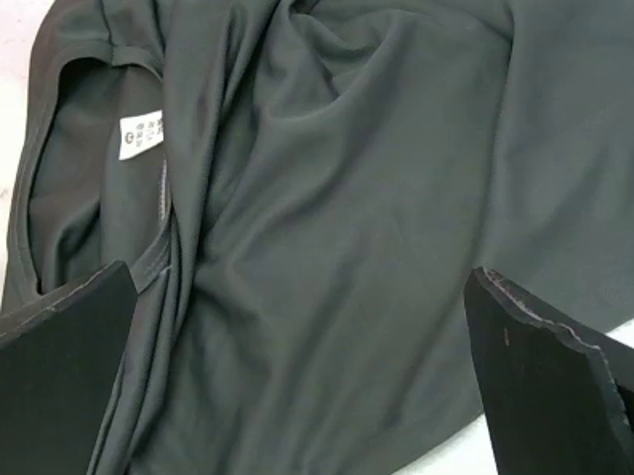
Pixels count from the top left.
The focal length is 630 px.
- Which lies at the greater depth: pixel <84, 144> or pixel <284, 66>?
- Pixel <84, 144>
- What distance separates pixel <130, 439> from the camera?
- About 11.3 inches
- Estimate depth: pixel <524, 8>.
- About 13.6 inches
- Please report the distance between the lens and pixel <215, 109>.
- About 12.6 inches
